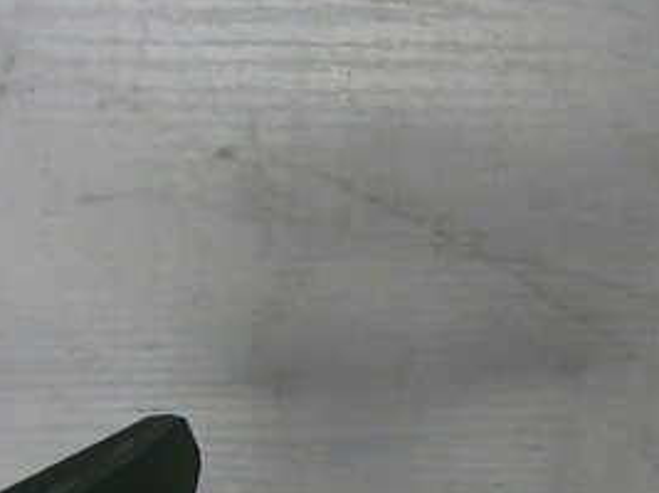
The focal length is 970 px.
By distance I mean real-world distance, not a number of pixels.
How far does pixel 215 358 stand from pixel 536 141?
0.286 feet

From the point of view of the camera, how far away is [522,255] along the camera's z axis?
0.218 m

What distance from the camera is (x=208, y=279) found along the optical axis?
0.732 feet

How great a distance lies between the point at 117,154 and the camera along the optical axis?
8.69 inches

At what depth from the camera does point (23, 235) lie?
0.224 m

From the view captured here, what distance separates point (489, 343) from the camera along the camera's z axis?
22.1 cm

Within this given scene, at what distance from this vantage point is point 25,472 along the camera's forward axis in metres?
0.231

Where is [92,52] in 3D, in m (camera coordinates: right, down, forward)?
(-0.049, -0.040, 0.218)

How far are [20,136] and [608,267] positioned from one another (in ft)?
0.431

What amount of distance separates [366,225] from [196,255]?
38mm

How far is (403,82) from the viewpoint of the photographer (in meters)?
0.215

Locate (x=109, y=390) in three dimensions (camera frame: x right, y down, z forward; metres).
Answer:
(-0.049, 0.033, 0.228)

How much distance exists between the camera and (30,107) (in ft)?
0.724

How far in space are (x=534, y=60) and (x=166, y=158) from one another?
8.3 cm

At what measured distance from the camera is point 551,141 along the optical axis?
215 mm

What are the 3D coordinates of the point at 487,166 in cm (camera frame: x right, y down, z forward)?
(3.5, -1.8, 21.6)
